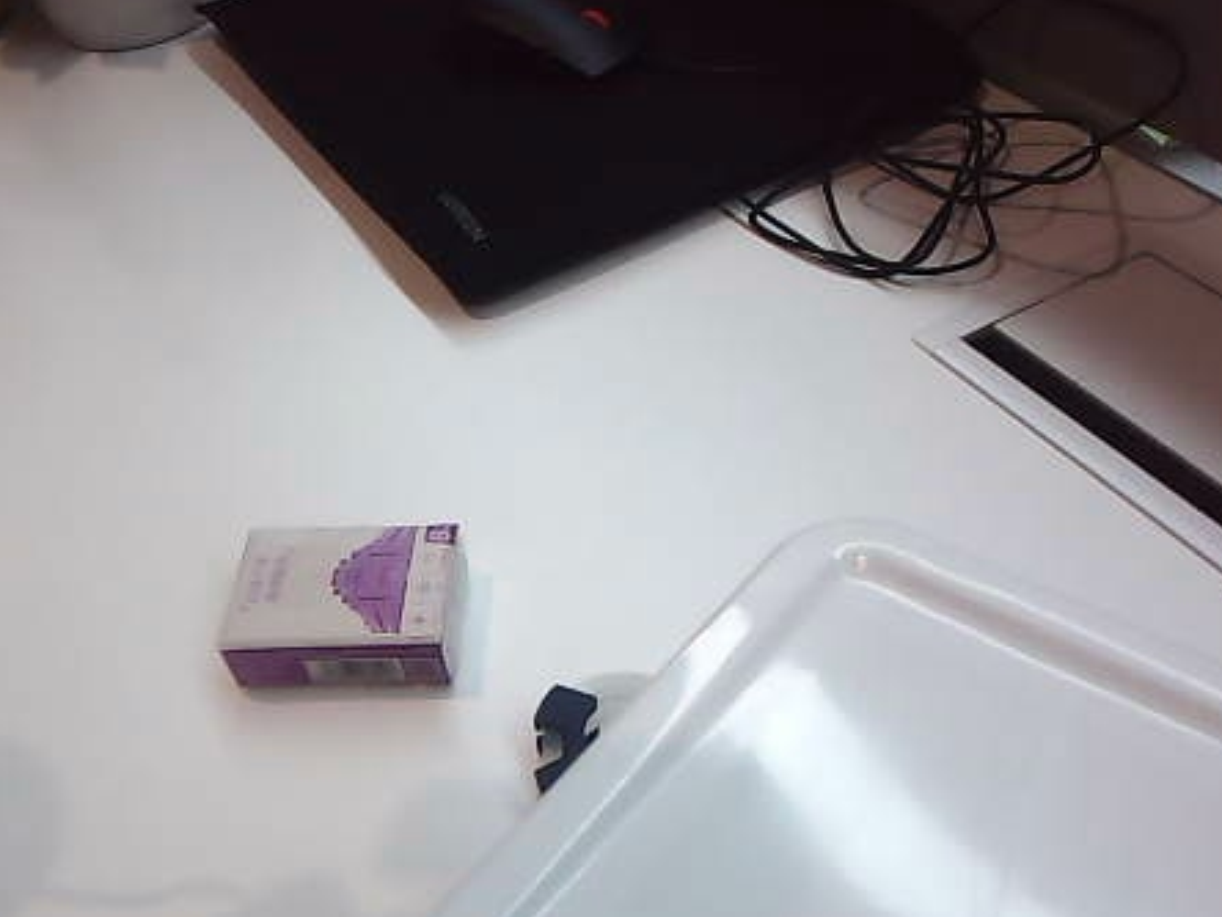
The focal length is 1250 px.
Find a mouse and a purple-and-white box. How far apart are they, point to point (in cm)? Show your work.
Mouse: at (584, 34), depth ≈ 60.1 cm
Purple-and-white box: at (334, 604), depth ≈ 40.5 cm
Difference in the image plane ≈ 29.4 cm
Depth difference = 60.1 − 40.5 = 19.6 cm
Total distance = √(difference in the image plane² + depth difference²) = √(29.4² + 19.6²) = 35.3 cm
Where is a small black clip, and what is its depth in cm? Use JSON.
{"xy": [565, 728], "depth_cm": 37.6}
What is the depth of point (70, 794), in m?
0.405
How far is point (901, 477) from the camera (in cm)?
44.7
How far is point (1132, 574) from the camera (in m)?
0.405
